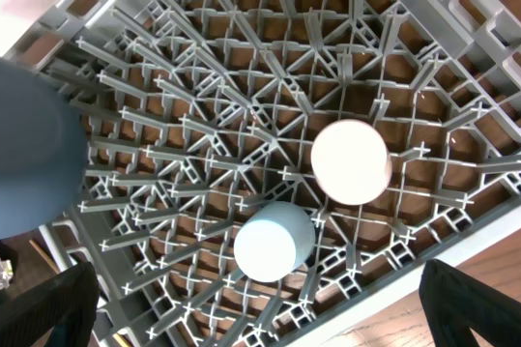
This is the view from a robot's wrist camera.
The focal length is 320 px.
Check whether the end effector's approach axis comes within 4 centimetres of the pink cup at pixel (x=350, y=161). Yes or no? no
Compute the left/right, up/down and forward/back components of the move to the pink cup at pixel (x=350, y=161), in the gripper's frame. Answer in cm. 6.7 centimetres right, 2.1 centimetres down, 15.0 centimetres forward
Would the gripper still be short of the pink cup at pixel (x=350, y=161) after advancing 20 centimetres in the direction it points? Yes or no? no
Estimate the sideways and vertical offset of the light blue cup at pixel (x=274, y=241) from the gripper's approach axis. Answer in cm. 1.1 centimetres right, 9.8 centimetres down
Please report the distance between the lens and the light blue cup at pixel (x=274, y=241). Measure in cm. 27.6 centimetres
